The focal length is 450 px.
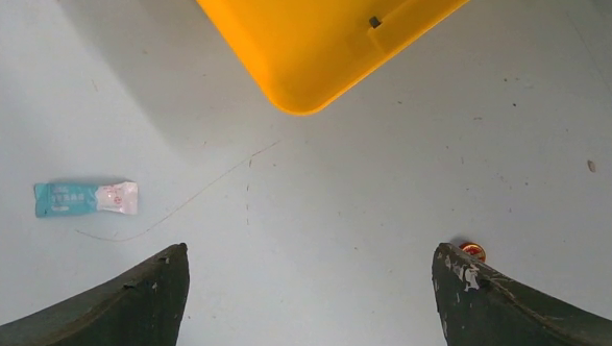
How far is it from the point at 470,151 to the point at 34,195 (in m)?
0.343

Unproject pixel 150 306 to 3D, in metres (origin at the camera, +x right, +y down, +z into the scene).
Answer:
(-0.039, 0.034, 0.113)

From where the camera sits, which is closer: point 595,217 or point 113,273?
point 113,273

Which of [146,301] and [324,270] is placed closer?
[146,301]

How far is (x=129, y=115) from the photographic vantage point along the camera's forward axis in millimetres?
341

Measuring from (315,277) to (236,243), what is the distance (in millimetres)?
70

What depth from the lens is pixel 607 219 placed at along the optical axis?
39.5cm

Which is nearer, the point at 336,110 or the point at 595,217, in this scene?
the point at 336,110

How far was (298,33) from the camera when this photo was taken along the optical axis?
0.279 metres

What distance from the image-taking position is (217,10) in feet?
0.898

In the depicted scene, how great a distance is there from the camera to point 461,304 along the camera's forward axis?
0.117 meters

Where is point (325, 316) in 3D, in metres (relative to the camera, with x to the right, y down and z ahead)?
(0.016, 0.117, 0.361)

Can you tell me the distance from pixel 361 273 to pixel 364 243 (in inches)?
0.99

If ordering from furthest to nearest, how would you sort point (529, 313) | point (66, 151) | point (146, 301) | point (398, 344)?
point (398, 344)
point (66, 151)
point (146, 301)
point (529, 313)

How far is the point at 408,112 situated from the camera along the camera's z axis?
1.212 ft

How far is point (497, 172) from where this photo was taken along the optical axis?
1.248 ft

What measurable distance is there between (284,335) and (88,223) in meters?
0.174

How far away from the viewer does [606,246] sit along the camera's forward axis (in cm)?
39.5

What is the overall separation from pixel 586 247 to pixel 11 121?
48.1 cm

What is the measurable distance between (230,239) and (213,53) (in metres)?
0.143

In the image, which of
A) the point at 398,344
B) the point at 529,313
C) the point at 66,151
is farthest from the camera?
the point at 398,344

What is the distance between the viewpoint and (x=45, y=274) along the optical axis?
0.333 m

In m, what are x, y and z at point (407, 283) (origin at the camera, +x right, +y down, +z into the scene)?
(0.085, 0.093, 0.370)
